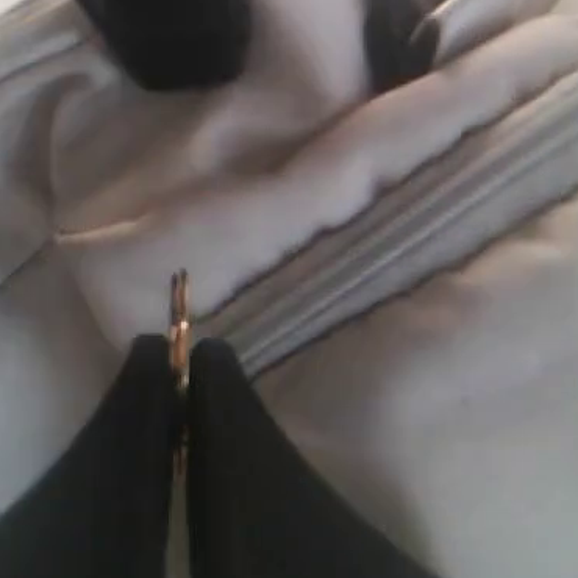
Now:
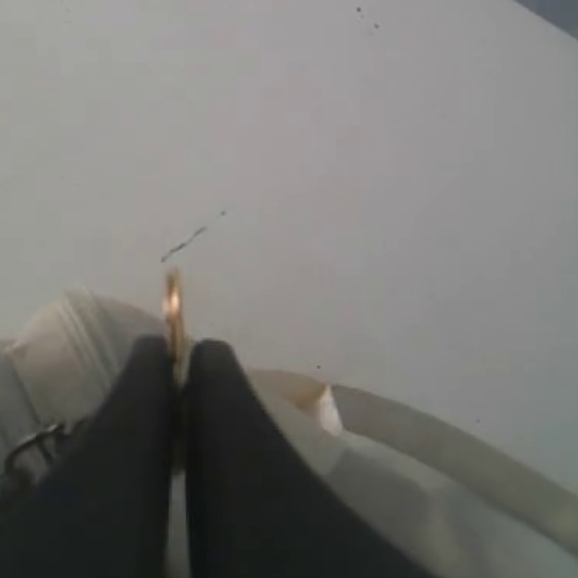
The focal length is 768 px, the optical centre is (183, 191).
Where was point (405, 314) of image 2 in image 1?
out of view
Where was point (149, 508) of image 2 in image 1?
on the gripper
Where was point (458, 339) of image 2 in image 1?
out of view
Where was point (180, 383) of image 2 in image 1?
on the gripper
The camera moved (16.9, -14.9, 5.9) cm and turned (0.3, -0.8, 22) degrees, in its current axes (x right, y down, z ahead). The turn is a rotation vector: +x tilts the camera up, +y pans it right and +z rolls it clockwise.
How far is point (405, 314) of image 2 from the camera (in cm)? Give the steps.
Match in image 1: out of view, so can't triangulate
Depth ≈ 35.4 cm
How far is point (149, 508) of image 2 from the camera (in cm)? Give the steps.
Match in image 1: it moves with the camera, so can't triangulate
Depth ≈ 7.4 cm
